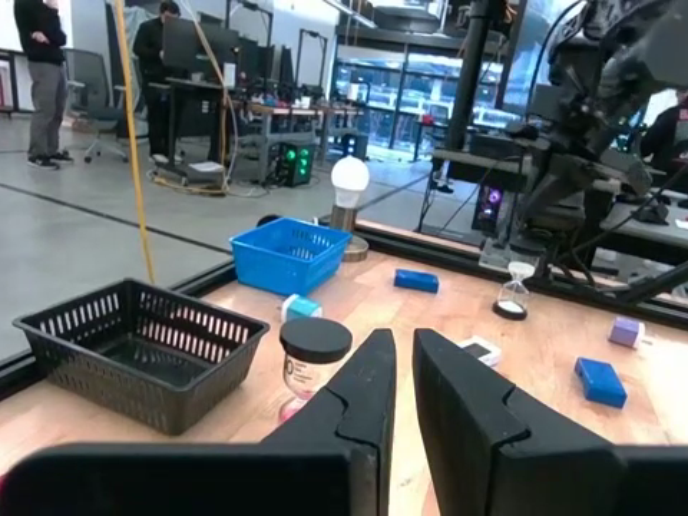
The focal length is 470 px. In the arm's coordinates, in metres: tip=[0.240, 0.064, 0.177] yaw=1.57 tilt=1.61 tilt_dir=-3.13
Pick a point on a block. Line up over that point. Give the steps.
Block: at (602, 387)
Going straight down, the gripper lands: below the picture
Gap right in the picture ~ 0.250 m
Gap up in the picture ~ 0.289 m
Picture right, in the arm's axes = (cos(yaw), sin(yaw)) = (cos(1.57), sin(1.57)) = (0.001, 1.000)
Picture up, in the arm's axes = (-sin(yaw), cos(yaw)) = (-1.000, 0.001)
Move = gap right * picture right + gap up * picture up = 0.250 * (0.001, 1.000) + 0.289 * (-1.000, 0.001) = (-0.289, 0.250) m
Target = tip + move = (0.240, 0.064) + (-0.289, 0.250) = (-0.049, 0.314) m
Distance to move = sqrt((-0.289)**2 + 0.250**2) = 0.382 m
Lined up to begin with (within 0.02 m)? 0.382 >= 0.02, so no
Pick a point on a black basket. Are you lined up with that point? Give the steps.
Black basket: at (146, 350)
Going straight down, the gripper lands: below the picture
Gap right in the picture ~ -0.175 m
Gap up in the picture ~ 0.271 m
Picture right, in the arm's axes = (cos(yaw), sin(yaw)) = (cos(1.57), sin(1.57)) = (0.001, 1.000)
Picture up, in the arm's axes = (-sin(yaw), cos(yaw)) = (-1.000, 0.001)
Move = gap right * picture right + gap up * picture up = -0.175 * (0.001, 1.000) + 0.271 * (-1.000, 0.001) = (-0.271, -0.175) m
Target = tip + move = (0.240, 0.064) + (-0.271, -0.175) = (-0.031, -0.111) m
Distance to move = sqrt((-0.271)**2 + (-0.175)**2) = 0.323 m
Lined up (within 0.02 m)? 0.323 >= 0.02, so no
